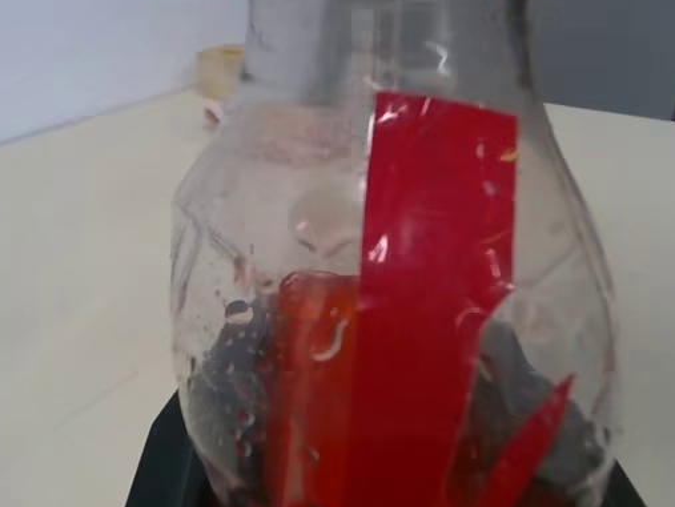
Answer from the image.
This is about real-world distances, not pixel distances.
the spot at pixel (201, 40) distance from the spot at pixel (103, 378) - 594mm.
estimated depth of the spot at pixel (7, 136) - 549mm.
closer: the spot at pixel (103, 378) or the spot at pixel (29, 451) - The spot at pixel (29, 451).
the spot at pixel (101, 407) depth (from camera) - 235mm.
